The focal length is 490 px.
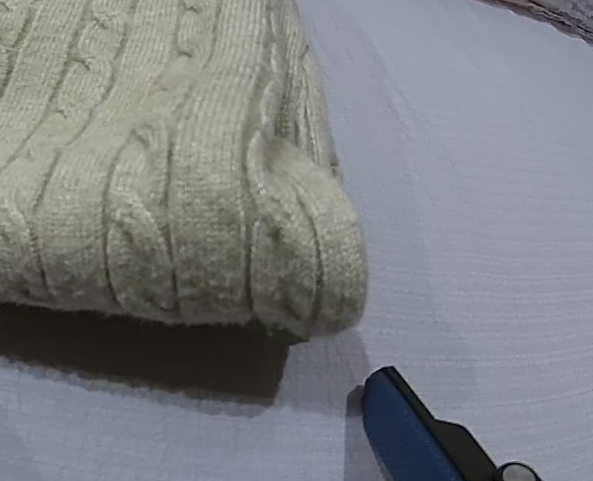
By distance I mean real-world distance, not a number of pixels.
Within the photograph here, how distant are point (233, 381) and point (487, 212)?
12.1 cm

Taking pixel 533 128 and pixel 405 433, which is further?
pixel 533 128

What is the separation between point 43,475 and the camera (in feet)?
0.308

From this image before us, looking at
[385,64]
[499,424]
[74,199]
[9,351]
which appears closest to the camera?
[74,199]

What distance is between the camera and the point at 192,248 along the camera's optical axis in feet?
0.301

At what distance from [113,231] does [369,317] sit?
8.3 centimetres

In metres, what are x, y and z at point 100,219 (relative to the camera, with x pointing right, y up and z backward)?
(-0.038, 0.004, -0.088)

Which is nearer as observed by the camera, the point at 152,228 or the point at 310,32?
the point at 152,228

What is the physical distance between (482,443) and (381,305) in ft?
0.174

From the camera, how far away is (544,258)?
0.178 metres

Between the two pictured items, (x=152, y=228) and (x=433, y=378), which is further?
(x=433, y=378)

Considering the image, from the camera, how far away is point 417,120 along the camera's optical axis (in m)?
0.208

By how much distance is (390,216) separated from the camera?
6.67 inches

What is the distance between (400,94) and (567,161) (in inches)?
3.88

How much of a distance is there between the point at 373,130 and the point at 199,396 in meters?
0.128

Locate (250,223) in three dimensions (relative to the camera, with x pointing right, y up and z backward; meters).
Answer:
(-0.009, 0.003, -0.094)

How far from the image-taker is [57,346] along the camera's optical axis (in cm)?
11.4

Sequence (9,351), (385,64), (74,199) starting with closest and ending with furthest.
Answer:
(74,199), (9,351), (385,64)

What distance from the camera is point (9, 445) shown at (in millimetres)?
95

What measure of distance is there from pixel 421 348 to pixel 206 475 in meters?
0.072

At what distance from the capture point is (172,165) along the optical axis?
9.2 centimetres

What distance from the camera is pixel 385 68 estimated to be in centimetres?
22.8

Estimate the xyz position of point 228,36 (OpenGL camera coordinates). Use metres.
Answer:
(-0.016, 0.054, -0.119)
